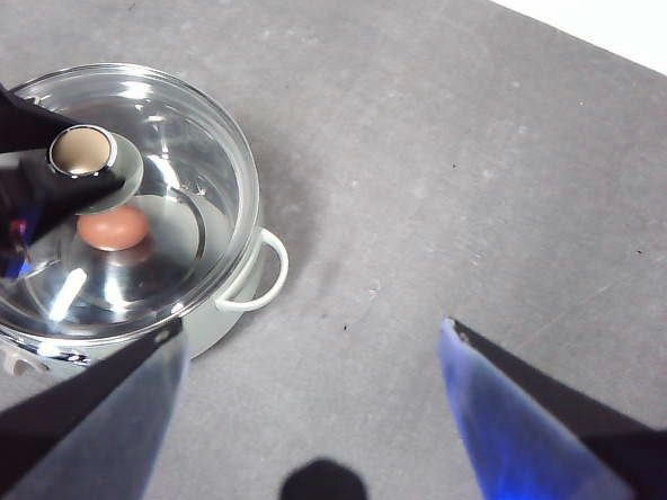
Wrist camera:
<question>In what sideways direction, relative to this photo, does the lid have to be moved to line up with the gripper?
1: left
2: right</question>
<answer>2</answer>
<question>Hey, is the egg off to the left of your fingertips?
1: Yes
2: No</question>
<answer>1</answer>
